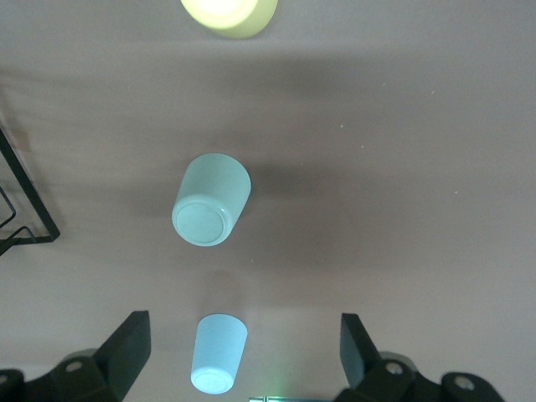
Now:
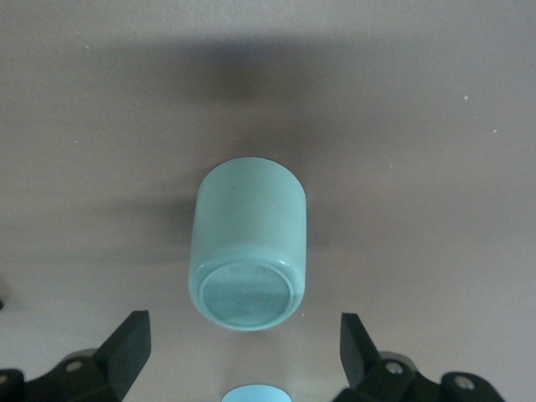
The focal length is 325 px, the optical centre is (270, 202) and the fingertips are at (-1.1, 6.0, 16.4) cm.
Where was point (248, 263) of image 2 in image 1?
[202, 206]
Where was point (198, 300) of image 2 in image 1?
[176, 224]
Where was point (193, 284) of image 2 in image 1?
[174, 217]
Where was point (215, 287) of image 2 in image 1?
[185, 218]
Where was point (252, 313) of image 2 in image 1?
[203, 234]
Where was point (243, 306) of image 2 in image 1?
[199, 230]
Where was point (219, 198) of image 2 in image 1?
[195, 174]
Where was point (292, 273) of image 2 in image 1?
[227, 217]
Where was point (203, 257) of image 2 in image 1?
[180, 202]
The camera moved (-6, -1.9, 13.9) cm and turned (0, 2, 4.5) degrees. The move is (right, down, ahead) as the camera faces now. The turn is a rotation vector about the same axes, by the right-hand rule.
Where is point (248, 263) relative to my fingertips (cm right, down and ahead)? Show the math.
Same point in image 1: (202, 206)
Lens distortion: small
With the camera's turn undone = (202, 206) rotated by (0, -2, -4.5) degrees = (191, 212)
Shift in x = 191 − 248 = -57 px
Pixels from centre = 191 − 270 = -79 px
Depth = (focal length × move right − pixels from centre × move ahead) ÷ shift = (325 × (-6) − (-79) × 13.9) ÷ (-57) = (-1950 − (-1098.1)) ÷ (-57) = -851.9 ÷ (-57) = 14.9 cm
Right of the camera = (x − centre x) × depth ÷ focal length = (248 − 270) × 14.9 ÷ 325 = -1.0 cm
Down from the camera = (y − centre y) × depth ÷ focal length = (263 − 202) × 14.9 ÷ 325 = 2.8 cm
Offset = (right, down, depth) − fingertips = (-1.0, 2.8, 14.9) − (-1.1, 6.0, 16.4) = (0.1, -3.2, -1.5) cm
Is that point where the fingertips would close? no
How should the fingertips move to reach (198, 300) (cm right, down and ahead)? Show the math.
Same point in image 1: (176, 224)
Lens distortion: small
With the camera's turn undone = (176, 224) rotated by (0, -2, -4.5) degrees = (166, 232)
Shift in y = 232 − 300 = -68 px
Pixels from centre = 232 − 202 = 30 px
Depth = (focal length × move down − pixels from centre × move ahead) ÷ shift = (325 × (-1.9) − 30 × 13.9) ÷ (-68) = (-617.5 − 417) ÷ (-68) = -1034.5 ÷ (-68) = 15.2 cm
Right of the camera = (x − centre x) × depth ÷ focal length = (198 − 270) × 15.2 ÷ 325 = -3.4 cm
Down from the camera = (y − centre y) × depth ÷ focal length = (300 − 202) × 15.2 ÷ 325 = 4.6 cm
Offset = (right, down, depth) − fingertips = (-3.4, 4.6, 15.2) − (-1.1, 6.0, 16.4) = (-2.3, -1.4, -1.2) cm
Is that point where the fingertips would close? maybe
